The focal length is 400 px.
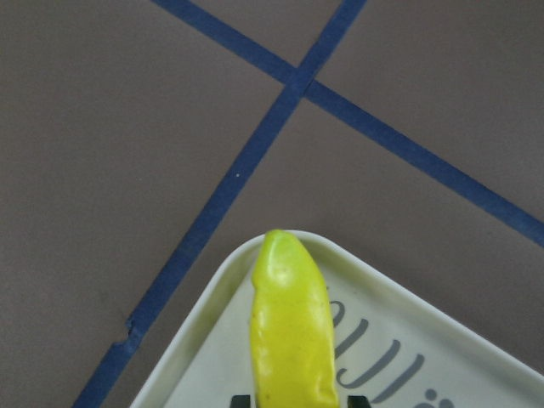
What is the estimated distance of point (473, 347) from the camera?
168mm

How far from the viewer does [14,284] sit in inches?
6.68

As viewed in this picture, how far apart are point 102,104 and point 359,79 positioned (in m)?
0.118

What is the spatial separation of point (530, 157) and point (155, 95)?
17.5cm

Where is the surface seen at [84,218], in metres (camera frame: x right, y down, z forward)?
(-0.082, 0.006, 0.174)

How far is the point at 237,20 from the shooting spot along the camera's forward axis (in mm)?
185

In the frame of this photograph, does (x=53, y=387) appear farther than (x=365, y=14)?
No

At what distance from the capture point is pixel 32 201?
0.570 feet

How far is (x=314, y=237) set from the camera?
0.552 feet

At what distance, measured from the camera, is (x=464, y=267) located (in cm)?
17.6

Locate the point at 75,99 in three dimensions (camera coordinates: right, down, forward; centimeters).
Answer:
(-9.0, -4.9, 17.9)

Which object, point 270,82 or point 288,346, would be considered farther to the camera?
point 270,82

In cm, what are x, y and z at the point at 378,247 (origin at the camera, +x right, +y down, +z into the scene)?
(4.7, 1.8, 17.6)

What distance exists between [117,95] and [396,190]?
13.4 cm

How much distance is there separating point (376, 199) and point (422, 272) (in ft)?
0.125

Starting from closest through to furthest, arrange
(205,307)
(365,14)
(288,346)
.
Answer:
(288,346) < (205,307) < (365,14)

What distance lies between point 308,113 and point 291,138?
0.047 feet

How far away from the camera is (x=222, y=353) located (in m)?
0.167

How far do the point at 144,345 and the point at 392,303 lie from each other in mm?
108

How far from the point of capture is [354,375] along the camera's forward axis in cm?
16.8

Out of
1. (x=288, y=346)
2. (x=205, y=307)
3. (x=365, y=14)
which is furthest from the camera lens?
(x=365, y=14)

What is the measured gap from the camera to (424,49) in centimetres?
18.6

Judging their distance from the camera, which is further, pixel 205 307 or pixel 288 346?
pixel 205 307
